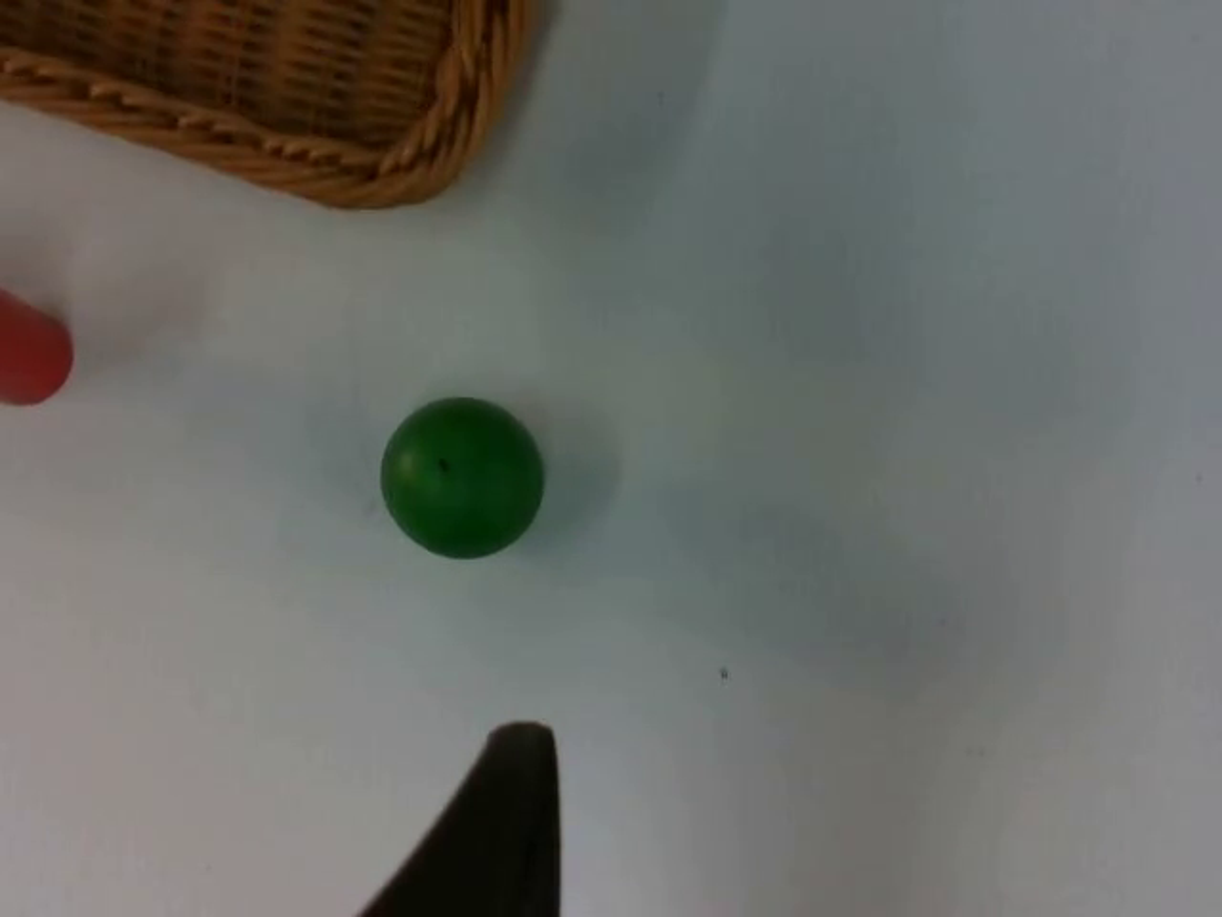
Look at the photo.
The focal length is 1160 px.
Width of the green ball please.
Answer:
4.5cm
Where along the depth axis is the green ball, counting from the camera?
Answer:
30.7cm
